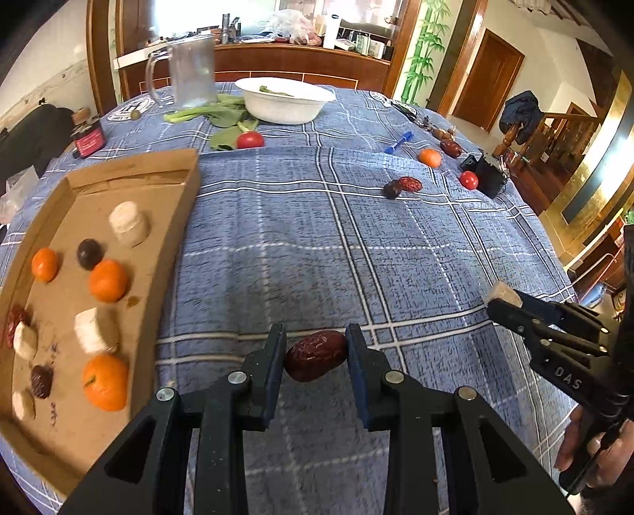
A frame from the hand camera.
wrinkled dark red jujube position in the image:
315,355
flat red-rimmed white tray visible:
false
range to the shallow brown cardboard tray seen at 174,222:
15.4cm
